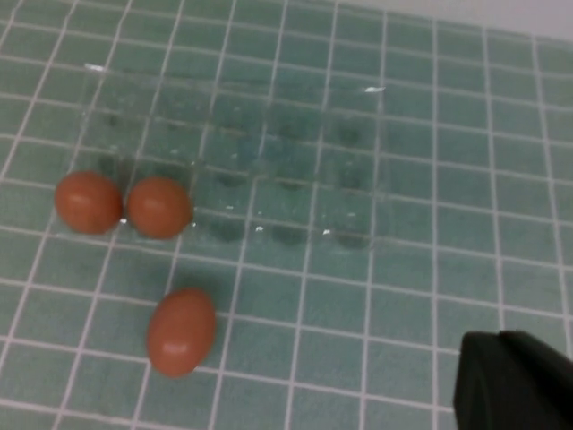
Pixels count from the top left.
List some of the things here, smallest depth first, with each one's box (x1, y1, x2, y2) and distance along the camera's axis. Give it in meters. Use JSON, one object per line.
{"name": "brown egg", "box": [147, 288, 216, 378], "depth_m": 0.326}
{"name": "brown egg", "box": [54, 171, 123, 235], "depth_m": 0.350}
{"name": "brown egg", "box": [127, 176, 192, 239], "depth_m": 0.354}
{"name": "clear plastic egg tray", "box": [76, 64, 391, 253], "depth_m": 0.434}

